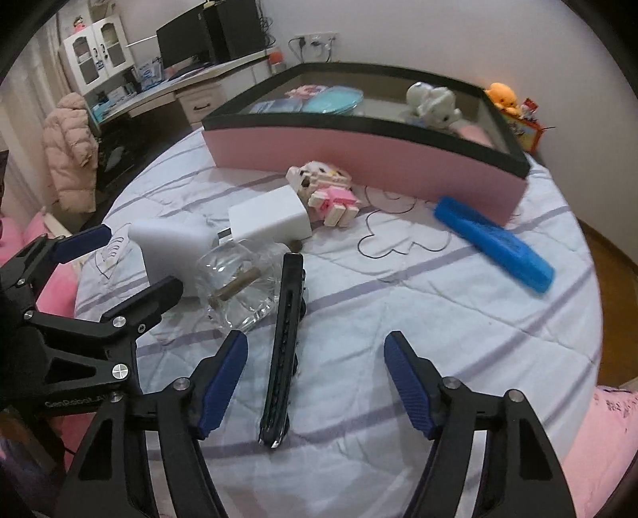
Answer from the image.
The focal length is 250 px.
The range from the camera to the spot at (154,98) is 0.867 m.
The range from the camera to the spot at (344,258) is 0.150 m.
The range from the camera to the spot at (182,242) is 0.118 m.
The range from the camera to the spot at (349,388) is 0.109 m.
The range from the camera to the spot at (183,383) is 0.072 m.
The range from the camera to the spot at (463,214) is 0.145 m.
